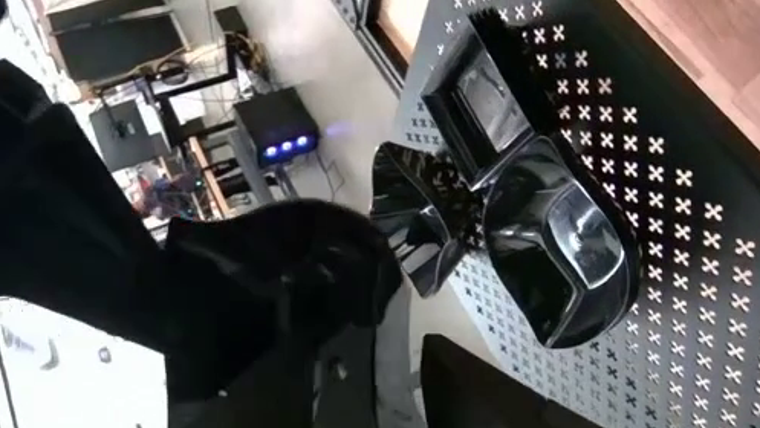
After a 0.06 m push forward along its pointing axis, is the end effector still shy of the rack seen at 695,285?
yes
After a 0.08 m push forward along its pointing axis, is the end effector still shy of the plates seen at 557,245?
yes
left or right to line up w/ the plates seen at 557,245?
I'm going with right.
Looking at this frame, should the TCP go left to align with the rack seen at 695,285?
no
